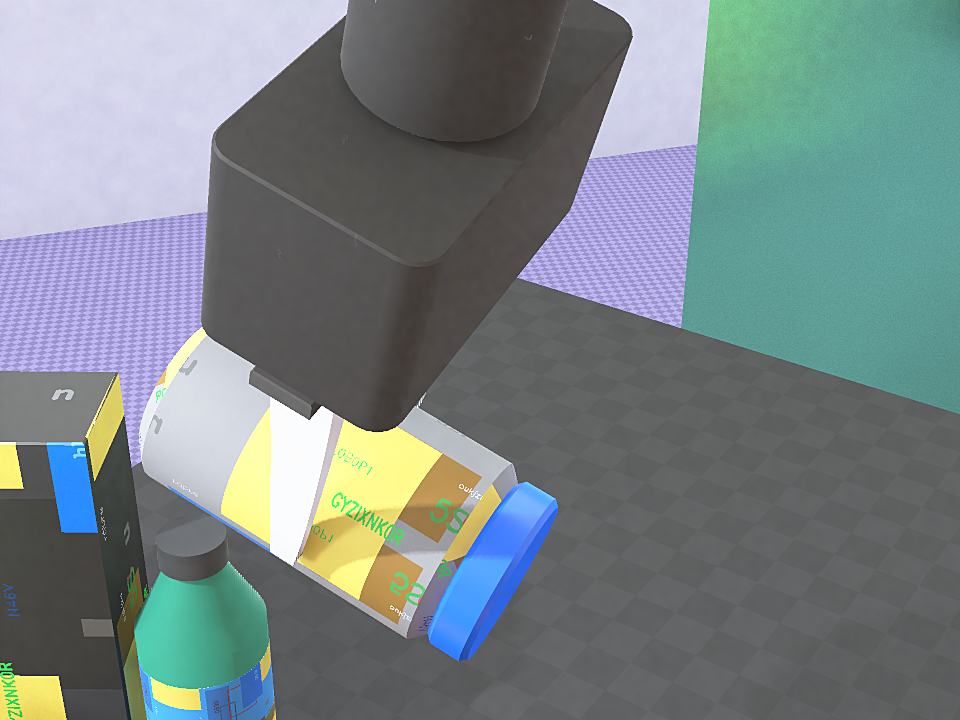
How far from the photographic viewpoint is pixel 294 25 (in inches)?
124.29

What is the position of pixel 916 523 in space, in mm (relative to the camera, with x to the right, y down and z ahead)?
(270, 101, 855)

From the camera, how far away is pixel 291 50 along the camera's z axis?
10.438 feet

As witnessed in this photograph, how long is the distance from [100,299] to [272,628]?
88.10 inches

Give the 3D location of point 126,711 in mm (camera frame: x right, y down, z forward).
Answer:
(-159, 158, 622)

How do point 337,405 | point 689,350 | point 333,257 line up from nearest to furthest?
1. point 333,257
2. point 337,405
3. point 689,350

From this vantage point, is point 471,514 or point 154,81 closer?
point 471,514

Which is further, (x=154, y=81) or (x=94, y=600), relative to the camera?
(x=154, y=81)

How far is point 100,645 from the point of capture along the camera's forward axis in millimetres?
602

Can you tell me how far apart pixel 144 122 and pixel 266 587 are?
8.244ft

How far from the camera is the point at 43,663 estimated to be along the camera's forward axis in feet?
1.993

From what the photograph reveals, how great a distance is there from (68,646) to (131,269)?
2495 millimetres

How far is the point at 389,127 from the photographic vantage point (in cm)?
30.9

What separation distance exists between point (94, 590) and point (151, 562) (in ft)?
0.760

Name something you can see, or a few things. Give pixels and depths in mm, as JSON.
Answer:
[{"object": "jar", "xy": [379, 511], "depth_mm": 424}]

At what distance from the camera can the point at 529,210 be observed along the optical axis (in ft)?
1.123

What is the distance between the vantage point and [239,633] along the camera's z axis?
597mm

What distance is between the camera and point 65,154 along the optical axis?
3.102 m
